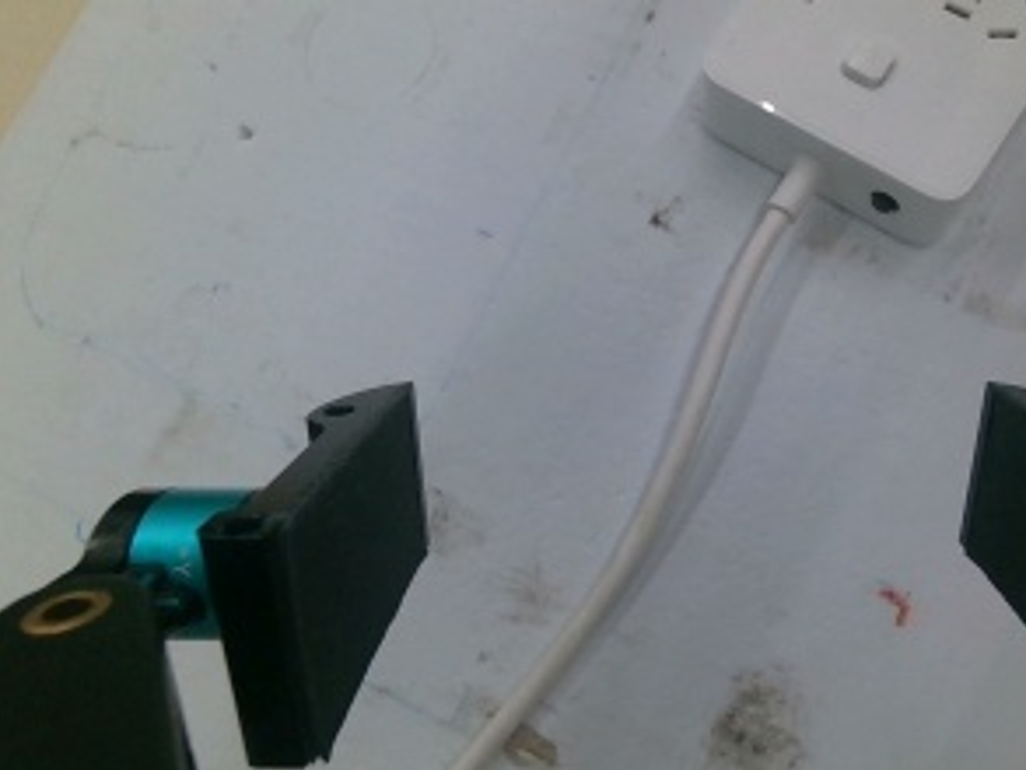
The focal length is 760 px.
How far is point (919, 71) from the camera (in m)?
0.212
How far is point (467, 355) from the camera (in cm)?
24.5
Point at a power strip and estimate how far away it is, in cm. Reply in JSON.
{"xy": [880, 85], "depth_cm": 21.2}
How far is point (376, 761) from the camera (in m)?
0.225
